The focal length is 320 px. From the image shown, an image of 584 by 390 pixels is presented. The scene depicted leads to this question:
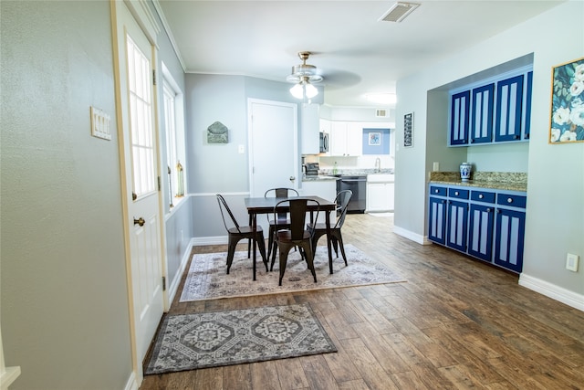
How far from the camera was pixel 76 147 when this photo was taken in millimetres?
1105

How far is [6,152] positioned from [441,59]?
14.6 ft

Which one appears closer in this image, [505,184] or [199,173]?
[505,184]

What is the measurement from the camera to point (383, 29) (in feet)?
10.1

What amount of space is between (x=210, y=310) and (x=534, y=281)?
2.93m

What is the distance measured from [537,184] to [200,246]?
4040 millimetres

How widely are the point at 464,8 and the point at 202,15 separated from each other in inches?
87.4

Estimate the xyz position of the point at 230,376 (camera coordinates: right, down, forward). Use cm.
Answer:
(-35, 102, 180)

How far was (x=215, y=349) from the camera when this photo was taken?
6.73 feet

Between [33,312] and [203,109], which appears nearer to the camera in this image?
[33,312]

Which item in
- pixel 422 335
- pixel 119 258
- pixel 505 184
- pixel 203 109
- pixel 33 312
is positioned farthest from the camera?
pixel 203 109

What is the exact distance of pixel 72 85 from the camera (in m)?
1.09

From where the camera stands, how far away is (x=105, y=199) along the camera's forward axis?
4.53ft

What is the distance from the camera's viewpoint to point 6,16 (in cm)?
73

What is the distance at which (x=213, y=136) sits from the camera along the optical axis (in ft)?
14.9

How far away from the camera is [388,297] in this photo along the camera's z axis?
283 cm

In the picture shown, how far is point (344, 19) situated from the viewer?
2.87 metres

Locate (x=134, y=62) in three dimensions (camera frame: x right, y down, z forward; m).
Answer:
(-0.97, -0.82, 1.98)

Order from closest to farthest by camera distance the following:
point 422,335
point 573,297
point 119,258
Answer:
point 119,258, point 422,335, point 573,297

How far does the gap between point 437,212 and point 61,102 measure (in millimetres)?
4308

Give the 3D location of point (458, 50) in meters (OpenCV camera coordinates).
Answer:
(1.93, -1.67, 3.71)

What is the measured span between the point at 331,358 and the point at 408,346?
527 mm
